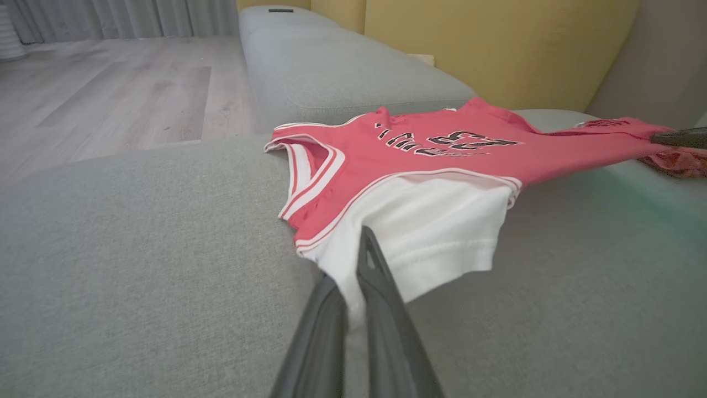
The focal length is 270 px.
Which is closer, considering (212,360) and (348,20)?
(212,360)

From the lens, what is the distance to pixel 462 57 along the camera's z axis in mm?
846

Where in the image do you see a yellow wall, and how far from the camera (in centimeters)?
[497,44], 72.4 centimeters

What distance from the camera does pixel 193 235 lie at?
0.724 ft

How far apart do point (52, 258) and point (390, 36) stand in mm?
1385

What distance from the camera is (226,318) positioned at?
17.1 centimetres

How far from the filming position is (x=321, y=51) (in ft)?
2.765

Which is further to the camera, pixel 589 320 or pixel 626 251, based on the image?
pixel 626 251

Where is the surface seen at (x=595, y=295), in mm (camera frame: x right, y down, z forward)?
(191, 67, 205)

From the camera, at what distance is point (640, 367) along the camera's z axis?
0.170 metres

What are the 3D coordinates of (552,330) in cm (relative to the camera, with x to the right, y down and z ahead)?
(13.8, 8.3, 18.2)

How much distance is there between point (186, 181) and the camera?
280 mm

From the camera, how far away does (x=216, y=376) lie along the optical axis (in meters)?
0.147

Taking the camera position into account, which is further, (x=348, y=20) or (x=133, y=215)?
(x=348, y=20)

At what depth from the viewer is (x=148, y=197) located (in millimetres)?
259

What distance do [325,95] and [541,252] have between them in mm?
526

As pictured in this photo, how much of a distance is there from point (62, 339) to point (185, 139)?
114.3 centimetres

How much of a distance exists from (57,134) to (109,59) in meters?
1.439
